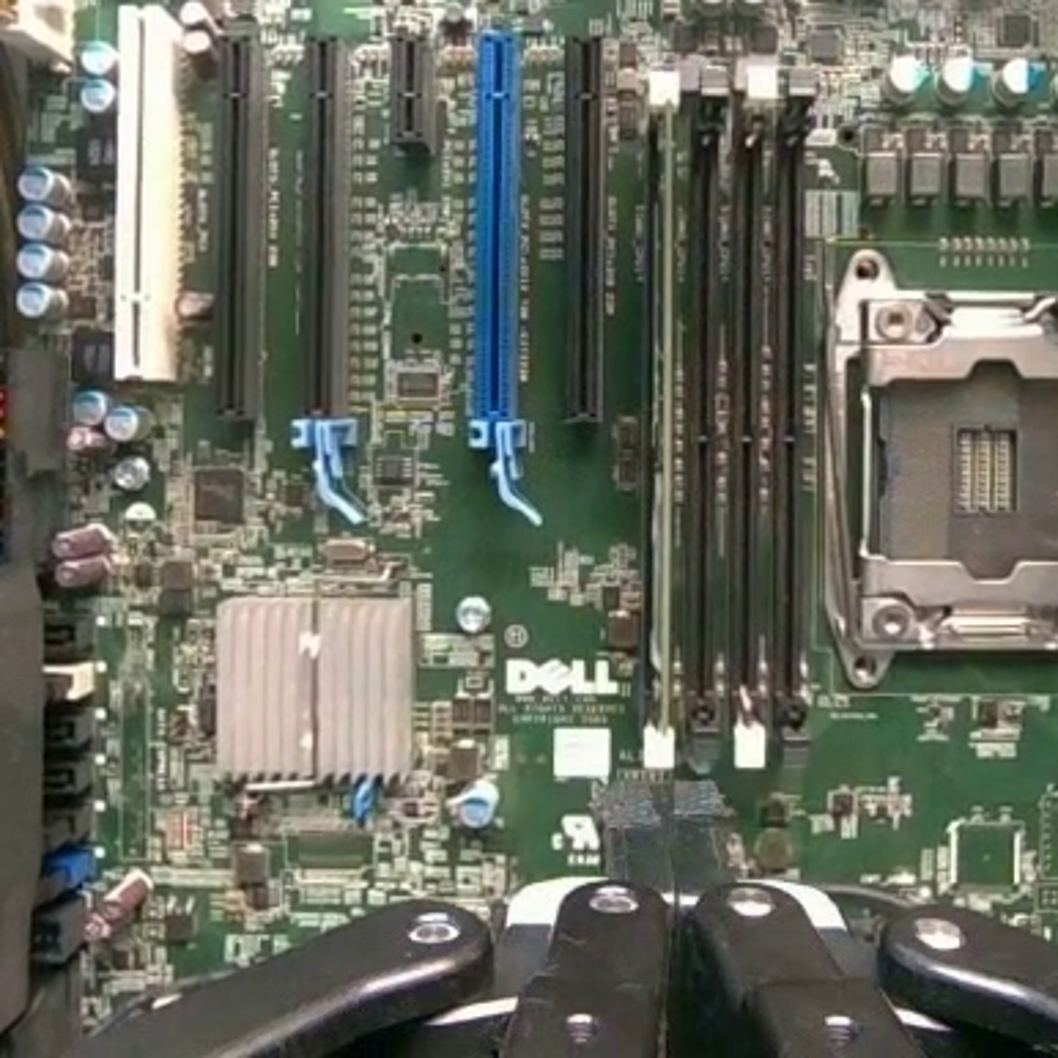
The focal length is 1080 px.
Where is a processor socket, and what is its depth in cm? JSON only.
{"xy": [990, 461], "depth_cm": 25.5}
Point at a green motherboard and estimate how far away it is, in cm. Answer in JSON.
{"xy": [552, 692], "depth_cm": 25.7}
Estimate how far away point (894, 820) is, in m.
0.26
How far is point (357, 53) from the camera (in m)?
0.26
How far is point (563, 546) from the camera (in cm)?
25.7
